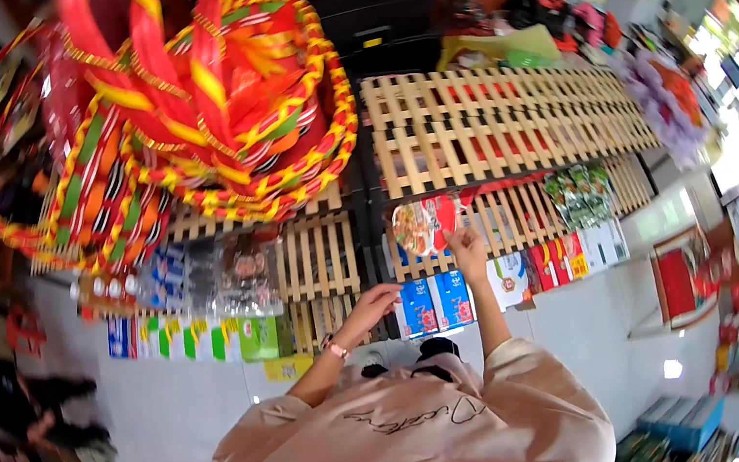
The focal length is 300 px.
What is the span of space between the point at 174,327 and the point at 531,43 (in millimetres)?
1919

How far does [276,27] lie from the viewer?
0.443 meters

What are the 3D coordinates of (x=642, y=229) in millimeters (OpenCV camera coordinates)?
(2723, 31, 2026)

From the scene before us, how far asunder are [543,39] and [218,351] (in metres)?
1.867

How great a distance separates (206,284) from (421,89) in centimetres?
79.0

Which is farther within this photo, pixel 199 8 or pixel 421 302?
pixel 421 302

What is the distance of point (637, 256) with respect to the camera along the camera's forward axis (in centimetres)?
142.8

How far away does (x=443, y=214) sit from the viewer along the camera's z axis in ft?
1.900

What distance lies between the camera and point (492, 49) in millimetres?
1184

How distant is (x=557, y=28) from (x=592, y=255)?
1478 mm

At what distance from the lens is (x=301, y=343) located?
1.045 metres

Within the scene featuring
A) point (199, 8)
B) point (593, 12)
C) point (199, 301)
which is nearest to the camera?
point (199, 8)

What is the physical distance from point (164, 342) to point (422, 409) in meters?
1.075

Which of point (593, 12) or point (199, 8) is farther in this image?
point (593, 12)

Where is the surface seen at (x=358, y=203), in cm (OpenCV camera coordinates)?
(-2.1, -5.0, 54.9)

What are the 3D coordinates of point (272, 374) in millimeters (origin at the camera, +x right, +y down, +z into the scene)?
(-408, 618, 1119)

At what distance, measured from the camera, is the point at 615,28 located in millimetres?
1347

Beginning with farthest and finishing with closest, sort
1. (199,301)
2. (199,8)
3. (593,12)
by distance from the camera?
1. (593,12)
2. (199,301)
3. (199,8)

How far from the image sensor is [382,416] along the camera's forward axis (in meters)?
0.301

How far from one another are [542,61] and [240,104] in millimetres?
1480

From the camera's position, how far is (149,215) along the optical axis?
0.394 m

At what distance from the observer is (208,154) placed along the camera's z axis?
0.773 feet
